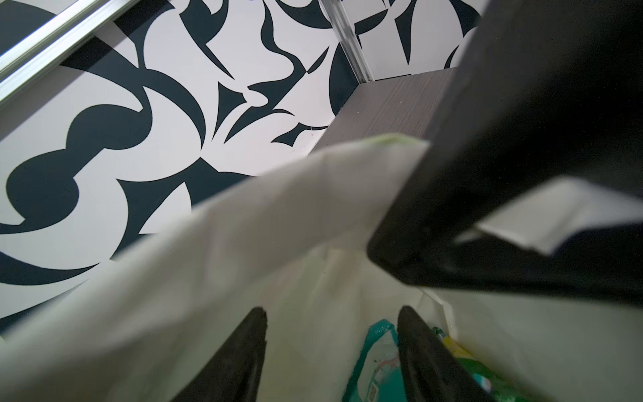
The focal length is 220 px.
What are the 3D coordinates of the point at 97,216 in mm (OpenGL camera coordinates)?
(-400, -40, -386)

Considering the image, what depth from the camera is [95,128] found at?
14.40 inches

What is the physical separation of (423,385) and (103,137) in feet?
1.730

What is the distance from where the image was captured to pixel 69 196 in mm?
360

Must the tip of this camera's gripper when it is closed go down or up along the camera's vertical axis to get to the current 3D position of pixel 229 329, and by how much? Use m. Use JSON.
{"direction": "down", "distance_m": 0.072}

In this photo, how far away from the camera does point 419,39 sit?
54.0 cm

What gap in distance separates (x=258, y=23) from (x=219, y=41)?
99 mm

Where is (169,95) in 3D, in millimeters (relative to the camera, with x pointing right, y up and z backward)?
(-300, 168, -421)

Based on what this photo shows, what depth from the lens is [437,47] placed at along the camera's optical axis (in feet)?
1.740

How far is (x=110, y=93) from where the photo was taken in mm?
370

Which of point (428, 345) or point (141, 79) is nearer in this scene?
point (428, 345)

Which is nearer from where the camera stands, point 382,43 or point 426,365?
point 426,365

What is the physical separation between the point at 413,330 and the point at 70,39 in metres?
0.514

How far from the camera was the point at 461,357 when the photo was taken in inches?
6.94

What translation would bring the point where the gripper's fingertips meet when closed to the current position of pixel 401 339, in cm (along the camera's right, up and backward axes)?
(3.0, -0.5, 0.4)

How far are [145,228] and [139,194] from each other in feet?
0.208

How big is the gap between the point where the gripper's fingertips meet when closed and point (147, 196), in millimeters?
480

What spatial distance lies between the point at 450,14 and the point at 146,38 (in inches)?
22.95

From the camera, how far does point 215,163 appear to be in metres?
0.490

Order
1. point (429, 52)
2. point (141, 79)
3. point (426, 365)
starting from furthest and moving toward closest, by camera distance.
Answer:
point (429, 52)
point (141, 79)
point (426, 365)

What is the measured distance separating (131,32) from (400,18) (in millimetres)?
537

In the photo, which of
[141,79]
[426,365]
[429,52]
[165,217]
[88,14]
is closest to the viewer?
[426,365]

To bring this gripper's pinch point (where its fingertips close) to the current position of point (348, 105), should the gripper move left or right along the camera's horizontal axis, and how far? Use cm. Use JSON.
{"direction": "right", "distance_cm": 5.4}

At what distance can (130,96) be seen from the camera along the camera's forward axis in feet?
1.268

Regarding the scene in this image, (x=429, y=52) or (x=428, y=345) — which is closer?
(x=428, y=345)

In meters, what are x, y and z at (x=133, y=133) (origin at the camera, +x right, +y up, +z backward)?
(-0.348, 0.096, -0.398)

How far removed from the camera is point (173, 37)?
0.408 m
